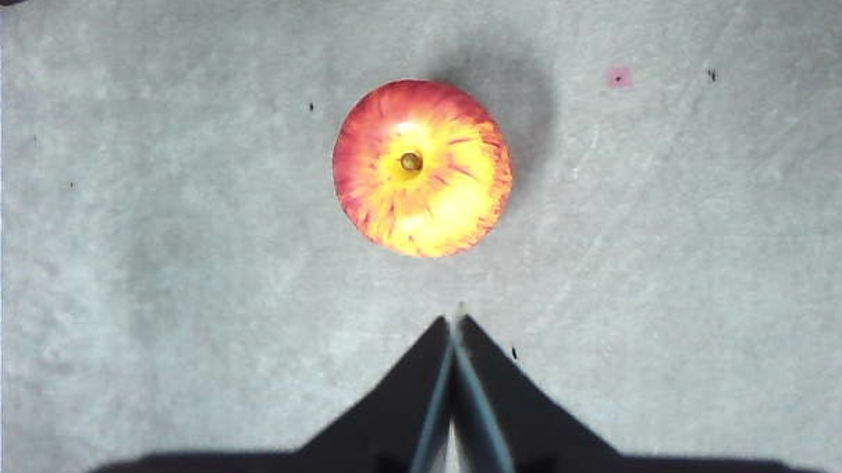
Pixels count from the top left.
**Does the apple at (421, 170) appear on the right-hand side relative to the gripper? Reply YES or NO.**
NO.

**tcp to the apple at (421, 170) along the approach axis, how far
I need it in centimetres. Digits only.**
12.3

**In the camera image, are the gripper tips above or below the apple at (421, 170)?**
Below.

